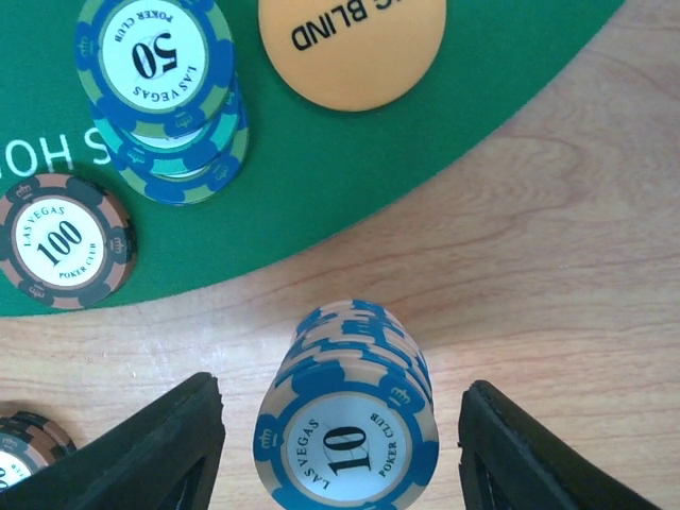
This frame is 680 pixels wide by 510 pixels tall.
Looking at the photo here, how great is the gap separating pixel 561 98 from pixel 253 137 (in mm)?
89

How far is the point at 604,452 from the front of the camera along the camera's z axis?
0.14 m

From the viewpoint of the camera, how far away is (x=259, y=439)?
8.8cm

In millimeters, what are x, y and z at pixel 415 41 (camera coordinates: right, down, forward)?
(20, -56, 110)

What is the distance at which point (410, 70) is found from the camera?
11.1 cm

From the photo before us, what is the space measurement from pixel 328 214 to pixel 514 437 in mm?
77

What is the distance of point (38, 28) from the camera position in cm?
11.4

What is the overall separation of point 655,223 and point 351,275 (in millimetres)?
93

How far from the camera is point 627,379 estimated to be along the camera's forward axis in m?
0.14

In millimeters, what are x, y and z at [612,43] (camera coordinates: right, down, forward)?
(76, -59, 114)

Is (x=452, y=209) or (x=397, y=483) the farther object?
(x=452, y=209)

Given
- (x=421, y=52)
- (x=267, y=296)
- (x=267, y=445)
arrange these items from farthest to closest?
(x=267, y=296)
(x=421, y=52)
(x=267, y=445)

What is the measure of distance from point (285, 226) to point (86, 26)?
0.07 m

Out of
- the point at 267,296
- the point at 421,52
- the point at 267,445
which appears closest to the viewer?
the point at 267,445

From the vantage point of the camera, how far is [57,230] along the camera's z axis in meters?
0.12

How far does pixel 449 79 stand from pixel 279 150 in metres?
0.05

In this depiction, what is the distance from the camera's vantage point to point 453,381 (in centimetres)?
13.6

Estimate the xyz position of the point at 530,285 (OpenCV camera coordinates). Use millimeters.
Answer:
(59, 10, 129)

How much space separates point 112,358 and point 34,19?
10.2 centimetres

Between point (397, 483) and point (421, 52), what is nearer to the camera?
point (397, 483)

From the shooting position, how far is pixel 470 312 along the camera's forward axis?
131mm

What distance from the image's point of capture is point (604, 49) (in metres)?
0.12

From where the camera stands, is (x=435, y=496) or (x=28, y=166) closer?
(x=28, y=166)
